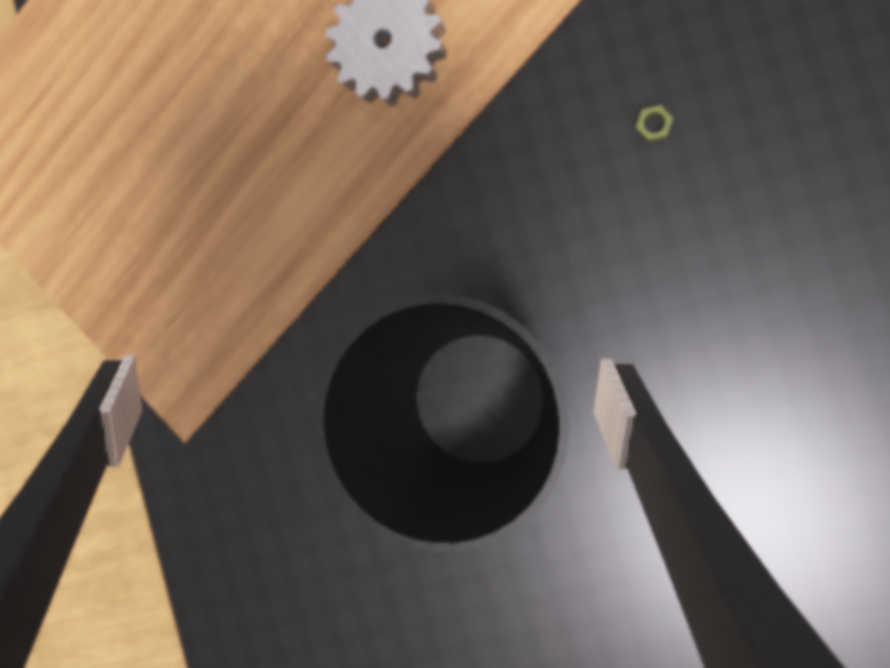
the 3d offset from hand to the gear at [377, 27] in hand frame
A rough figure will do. Right 0.00 m, up 0.00 m, forward 0.29 m.
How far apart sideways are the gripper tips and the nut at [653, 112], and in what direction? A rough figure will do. Right 0.12 m.
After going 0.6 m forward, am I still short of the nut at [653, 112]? No.
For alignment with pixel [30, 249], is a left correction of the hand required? Yes.
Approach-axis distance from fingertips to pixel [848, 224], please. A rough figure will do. Roughly 0.22 m.
